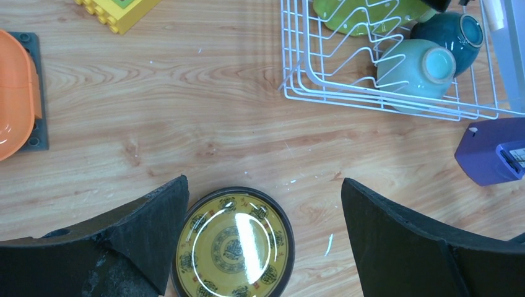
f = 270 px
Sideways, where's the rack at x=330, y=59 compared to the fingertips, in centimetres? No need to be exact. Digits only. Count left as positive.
-10

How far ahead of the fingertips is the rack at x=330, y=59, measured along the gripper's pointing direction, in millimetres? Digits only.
311

